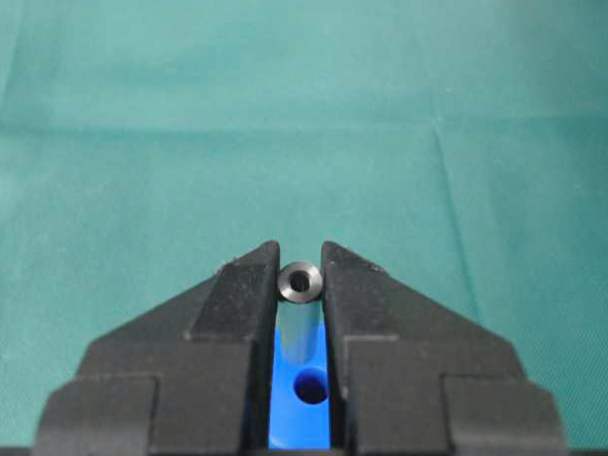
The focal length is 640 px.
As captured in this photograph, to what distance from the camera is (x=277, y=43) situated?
0.387m

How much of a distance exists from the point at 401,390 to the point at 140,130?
292 mm

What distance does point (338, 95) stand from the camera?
36.7cm

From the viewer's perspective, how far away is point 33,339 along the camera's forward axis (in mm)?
280

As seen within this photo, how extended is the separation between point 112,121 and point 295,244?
12.4 centimetres

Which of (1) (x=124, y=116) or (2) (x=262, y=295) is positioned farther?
(1) (x=124, y=116)

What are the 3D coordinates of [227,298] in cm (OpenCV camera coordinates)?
(-1.3, 1.2, 11.1)

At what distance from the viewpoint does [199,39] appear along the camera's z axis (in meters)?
0.386

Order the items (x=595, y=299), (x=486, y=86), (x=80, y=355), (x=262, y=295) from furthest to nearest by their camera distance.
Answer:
(x=486, y=86), (x=595, y=299), (x=80, y=355), (x=262, y=295)

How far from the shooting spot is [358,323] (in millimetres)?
103

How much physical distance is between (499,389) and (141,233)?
25.3 centimetres

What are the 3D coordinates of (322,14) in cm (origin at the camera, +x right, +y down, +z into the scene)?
(1.2, -13.3, 40.3)

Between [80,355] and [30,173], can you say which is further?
[30,173]

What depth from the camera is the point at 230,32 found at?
1.280 ft

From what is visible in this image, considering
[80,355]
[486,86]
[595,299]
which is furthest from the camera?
[486,86]

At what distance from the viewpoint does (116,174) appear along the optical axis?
0.329m

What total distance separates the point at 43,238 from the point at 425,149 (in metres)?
0.201

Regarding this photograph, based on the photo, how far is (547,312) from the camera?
0.990ft

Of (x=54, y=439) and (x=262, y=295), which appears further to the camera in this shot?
(x=262, y=295)

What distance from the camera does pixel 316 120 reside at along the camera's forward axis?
357 millimetres

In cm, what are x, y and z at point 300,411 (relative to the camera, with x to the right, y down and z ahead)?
(-0.1, 6.5, 22.6)

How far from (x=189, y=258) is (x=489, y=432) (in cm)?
24.0

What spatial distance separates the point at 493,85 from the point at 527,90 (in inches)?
0.78
